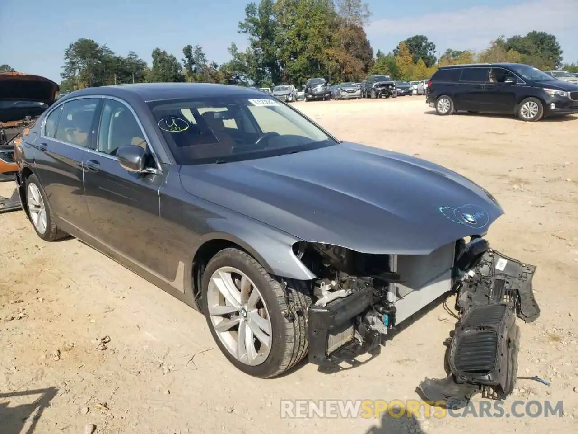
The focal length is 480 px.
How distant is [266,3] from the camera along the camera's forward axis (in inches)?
2734

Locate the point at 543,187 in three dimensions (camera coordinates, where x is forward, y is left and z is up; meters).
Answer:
(6.91, -3.70, 0.42)

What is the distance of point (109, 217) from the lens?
395 cm

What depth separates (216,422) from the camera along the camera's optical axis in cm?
267

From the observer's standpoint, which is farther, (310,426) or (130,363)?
(130,363)

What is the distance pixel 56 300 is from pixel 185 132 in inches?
76.1

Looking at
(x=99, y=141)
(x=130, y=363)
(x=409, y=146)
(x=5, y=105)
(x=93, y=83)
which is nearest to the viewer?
(x=130, y=363)

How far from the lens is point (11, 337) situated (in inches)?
141

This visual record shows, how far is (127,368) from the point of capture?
3.17 meters

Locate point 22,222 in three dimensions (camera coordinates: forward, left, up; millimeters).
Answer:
(6316, 3525, -69)

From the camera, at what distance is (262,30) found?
2724 inches

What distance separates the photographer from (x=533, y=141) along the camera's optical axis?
1105 centimetres

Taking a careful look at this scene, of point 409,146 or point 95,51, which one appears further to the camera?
point 95,51

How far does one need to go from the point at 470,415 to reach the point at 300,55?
67856mm

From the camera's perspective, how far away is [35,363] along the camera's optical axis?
325cm

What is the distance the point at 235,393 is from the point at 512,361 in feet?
5.45

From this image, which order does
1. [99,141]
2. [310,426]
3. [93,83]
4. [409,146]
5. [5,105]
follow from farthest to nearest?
[93,83] > [409,146] > [5,105] > [99,141] > [310,426]

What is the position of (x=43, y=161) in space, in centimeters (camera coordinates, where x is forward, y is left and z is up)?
(488, 252, 57)

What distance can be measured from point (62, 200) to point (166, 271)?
1912 millimetres

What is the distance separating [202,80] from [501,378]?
246 feet

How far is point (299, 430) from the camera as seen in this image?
260 centimetres

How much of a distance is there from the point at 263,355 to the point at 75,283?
7.98 feet
